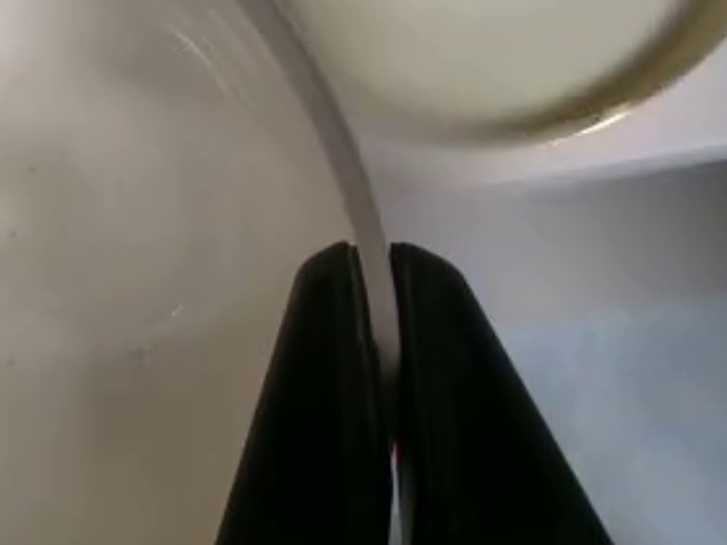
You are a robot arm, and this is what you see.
The distance between the lens and point (684, 517) is 23.9 in.
The distance between the lens and point (720, 522) is 23.6 in.
The distance between the lens and point (631, 204) is 21.5 in.
